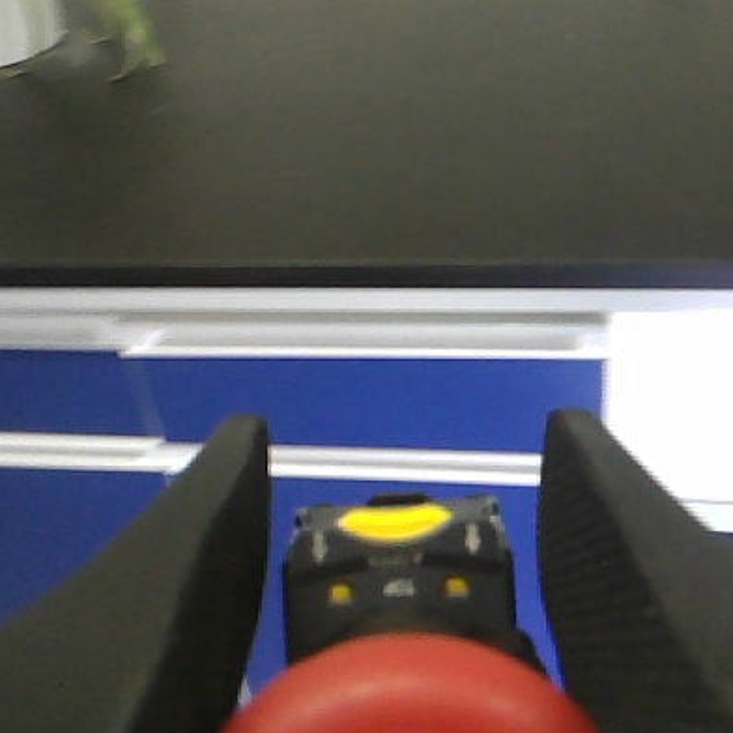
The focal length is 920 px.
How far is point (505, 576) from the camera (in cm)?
11.1
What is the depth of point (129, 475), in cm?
85.4
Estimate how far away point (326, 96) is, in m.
0.892
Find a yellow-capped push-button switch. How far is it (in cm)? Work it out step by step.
Pixel: (374, 524)
Endpoints: (341, 527), (449, 521)
Apparent size = √((449 − 341)² + (527 − 521)²) = 108 px
Real size ≈ 1.4 cm
Depth = focal length × real size / apparent size = 920 × 1.4 / 108 = 11.9 cm
